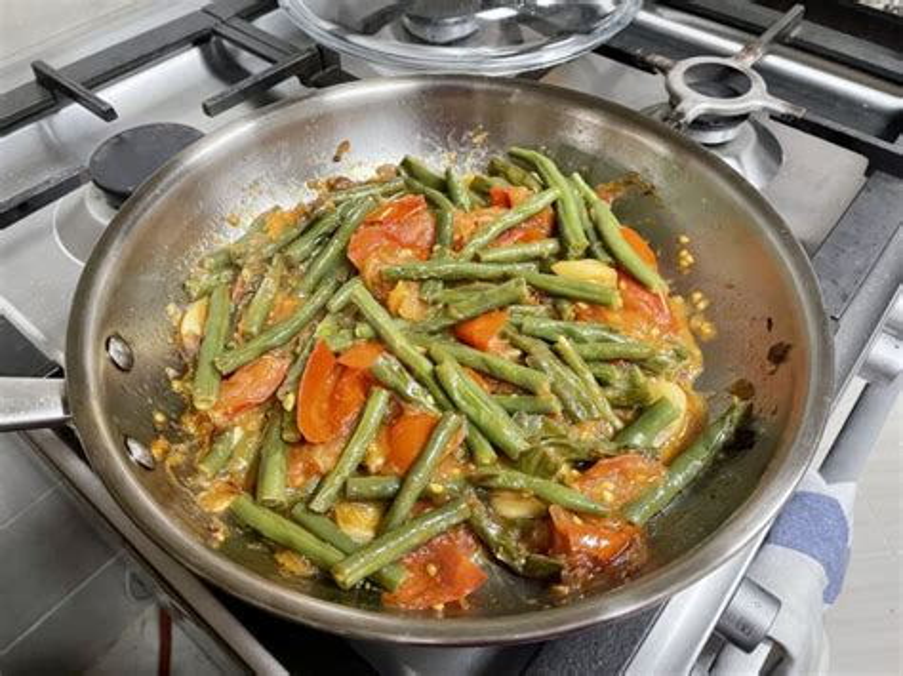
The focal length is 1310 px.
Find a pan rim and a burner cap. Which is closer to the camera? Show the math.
Pan rim: pixel (421, 625), depth ~ 41.4 cm
Burner cap: pixel (138, 157), depth ~ 59.1 cm
Depths: 41.4 < 59.1
Closer to the camera: pan rim
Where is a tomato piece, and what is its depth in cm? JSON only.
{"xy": [317, 395], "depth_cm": 51.4}
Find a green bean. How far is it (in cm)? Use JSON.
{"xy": [456, 271], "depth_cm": 55.2}
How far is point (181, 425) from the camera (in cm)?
51.6
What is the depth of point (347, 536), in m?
0.479
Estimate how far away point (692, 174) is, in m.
0.566
